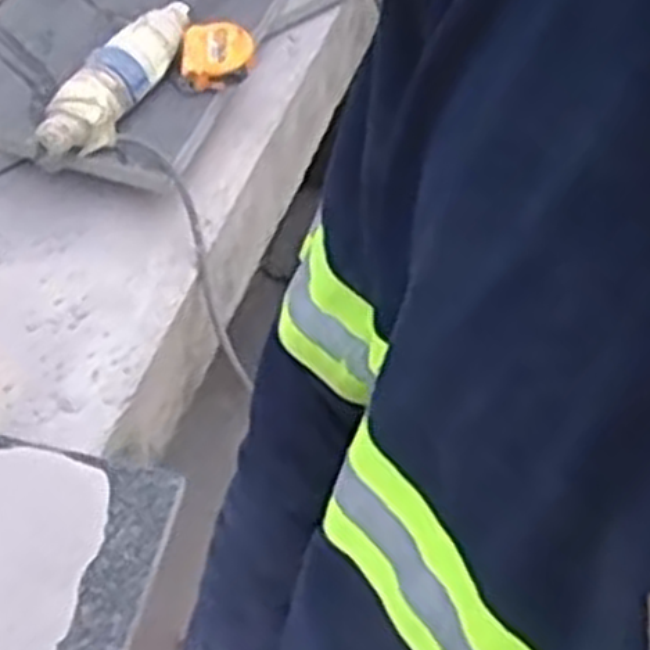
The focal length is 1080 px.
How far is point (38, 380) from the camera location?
2.482 feet

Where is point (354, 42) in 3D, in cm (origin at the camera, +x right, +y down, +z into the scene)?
(3.1, -30.0, 112.6)

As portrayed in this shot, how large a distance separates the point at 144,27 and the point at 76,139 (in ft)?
0.422

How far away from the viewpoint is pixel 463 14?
10.52 inches

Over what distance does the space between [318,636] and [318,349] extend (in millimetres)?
103

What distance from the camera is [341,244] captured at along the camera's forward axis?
1.262 feet

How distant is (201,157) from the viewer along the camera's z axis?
2.873 feet

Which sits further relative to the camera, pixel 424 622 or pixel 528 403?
pixel 424 622

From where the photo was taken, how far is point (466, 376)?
26.2 centimetres

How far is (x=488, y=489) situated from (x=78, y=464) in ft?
1.502

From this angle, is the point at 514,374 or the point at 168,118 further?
the point at 168,118

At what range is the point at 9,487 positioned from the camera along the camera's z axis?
668mm

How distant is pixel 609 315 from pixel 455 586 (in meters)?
0.100

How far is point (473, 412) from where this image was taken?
262mm

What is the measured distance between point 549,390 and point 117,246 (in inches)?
25.27

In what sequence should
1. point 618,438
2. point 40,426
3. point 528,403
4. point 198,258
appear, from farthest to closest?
point 198,258
point 40,426
point 528,403
point 618,438

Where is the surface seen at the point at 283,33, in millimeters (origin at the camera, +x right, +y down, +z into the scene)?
(-38, -272, 986)

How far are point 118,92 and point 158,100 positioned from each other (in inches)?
1.92

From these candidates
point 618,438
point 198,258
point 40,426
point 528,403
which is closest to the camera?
point 618,438

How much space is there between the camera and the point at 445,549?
0.941ft

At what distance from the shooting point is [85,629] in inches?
24.11

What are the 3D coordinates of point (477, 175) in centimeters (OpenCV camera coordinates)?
(3.6, -3.6, 25.9)

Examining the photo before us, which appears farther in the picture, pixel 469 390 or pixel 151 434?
pixel 151 434
